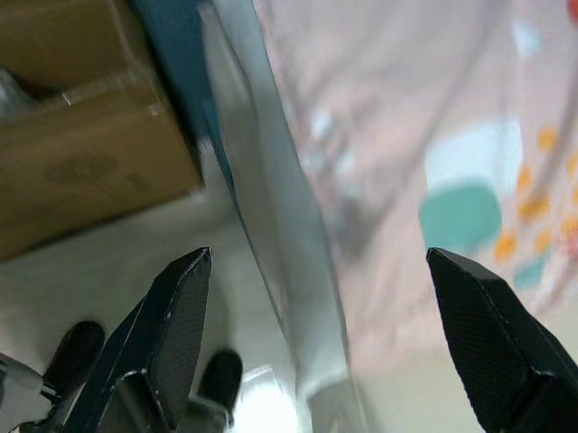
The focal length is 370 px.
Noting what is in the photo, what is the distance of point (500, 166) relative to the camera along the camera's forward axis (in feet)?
0.73

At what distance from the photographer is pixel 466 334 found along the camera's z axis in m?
0.09

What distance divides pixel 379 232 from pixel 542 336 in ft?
0.47

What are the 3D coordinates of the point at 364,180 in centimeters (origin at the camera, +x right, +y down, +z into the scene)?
(4.5, -1.9, 21.9)

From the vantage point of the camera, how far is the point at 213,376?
2.139ft

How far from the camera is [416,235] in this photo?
0.714 ft

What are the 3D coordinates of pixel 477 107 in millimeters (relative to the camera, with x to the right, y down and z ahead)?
(117, -65, 226)

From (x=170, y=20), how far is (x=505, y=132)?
1.508 feet

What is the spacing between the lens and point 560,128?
0.754 feet

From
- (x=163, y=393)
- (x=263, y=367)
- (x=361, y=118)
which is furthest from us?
(x=263, y=367)

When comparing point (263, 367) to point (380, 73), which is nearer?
point (380, 73)

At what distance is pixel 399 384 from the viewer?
10.64 inches

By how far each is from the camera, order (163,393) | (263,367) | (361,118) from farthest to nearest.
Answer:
(263,367) → (361,118) → (163,393)

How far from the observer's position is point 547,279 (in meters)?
0.25

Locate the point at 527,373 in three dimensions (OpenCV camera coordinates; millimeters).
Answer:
(44, 30, 67)

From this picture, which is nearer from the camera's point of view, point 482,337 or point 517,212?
point 482,337

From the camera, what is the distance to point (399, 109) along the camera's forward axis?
0.740 feet

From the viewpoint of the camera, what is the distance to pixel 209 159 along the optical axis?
32.88 inches

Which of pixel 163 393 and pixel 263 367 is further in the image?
pixel 263 367

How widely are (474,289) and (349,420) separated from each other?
0.25m

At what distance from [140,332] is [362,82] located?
0.672ft

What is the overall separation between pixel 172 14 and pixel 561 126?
0.48 m

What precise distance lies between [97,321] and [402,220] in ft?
2.28
